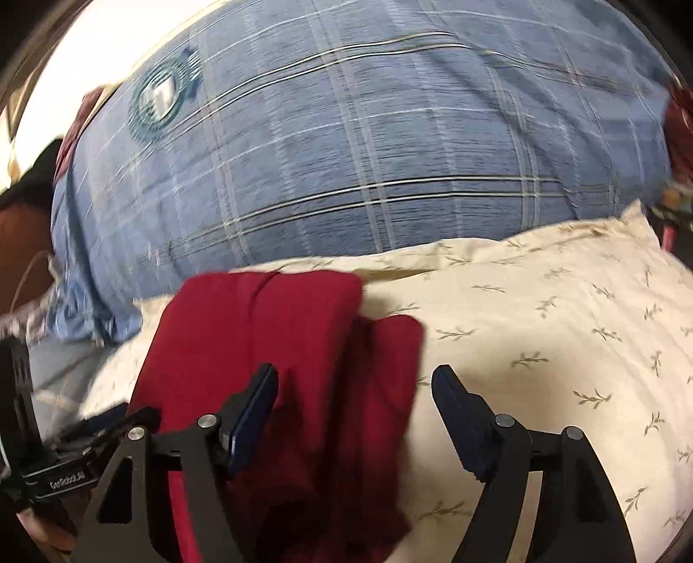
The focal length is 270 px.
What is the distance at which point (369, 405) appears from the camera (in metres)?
0.131

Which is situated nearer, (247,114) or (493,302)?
(493,302)

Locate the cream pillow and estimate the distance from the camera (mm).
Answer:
(562, 329), 137 mm

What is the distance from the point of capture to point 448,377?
9.8cm

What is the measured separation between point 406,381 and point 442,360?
0.031 metres

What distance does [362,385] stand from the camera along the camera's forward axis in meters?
0.139

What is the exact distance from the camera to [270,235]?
10.62 inches

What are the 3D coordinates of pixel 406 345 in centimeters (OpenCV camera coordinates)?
(3.5, 3.2, 16.0)

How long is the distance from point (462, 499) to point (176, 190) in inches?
15.67

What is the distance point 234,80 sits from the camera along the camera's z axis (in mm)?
206

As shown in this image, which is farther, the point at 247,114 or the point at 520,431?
the point at 247,114

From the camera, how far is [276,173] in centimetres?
24.4

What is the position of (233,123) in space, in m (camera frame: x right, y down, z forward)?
(-0.128, -0.186, 0.229)

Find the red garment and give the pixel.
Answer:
(277, 329)

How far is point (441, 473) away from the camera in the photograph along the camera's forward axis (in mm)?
105

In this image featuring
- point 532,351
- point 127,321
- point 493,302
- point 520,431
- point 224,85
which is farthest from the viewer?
point 127,321

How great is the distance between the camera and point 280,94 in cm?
21.1

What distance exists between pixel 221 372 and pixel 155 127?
0.341m

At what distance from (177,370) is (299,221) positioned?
18.1 cm
